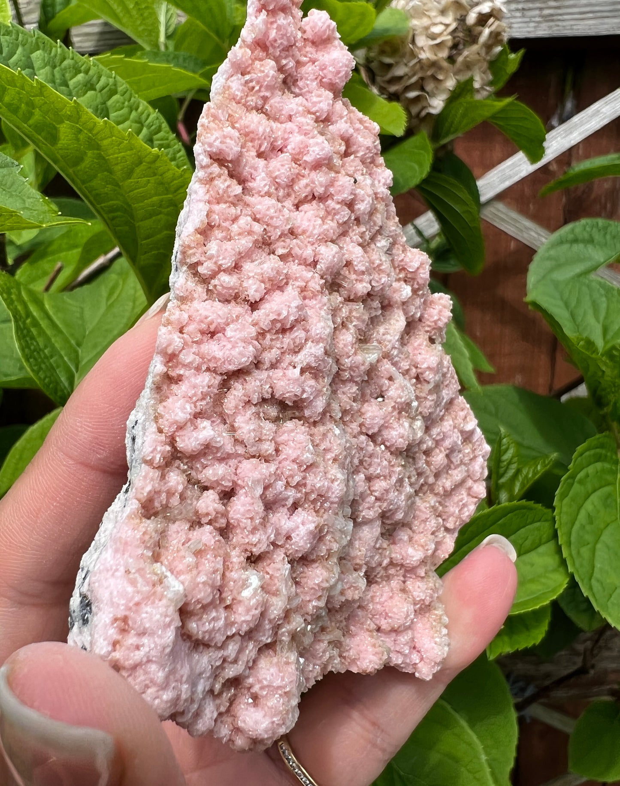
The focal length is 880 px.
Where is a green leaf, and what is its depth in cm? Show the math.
Position in the image: (527, 547)
Edge pixels: (477, 514), (563, 588)
Apparent span = sqrt((563 - 477)**2 + (588 - 514)**2) = 113 px
Physical span ~ 6.0 cm
Depth = focal length * physical span / apparent span = 880 * 6.0 / 113 = 46.7 cm
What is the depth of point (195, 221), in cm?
33.9
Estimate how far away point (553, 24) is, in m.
0.582
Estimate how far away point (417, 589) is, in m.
0.399
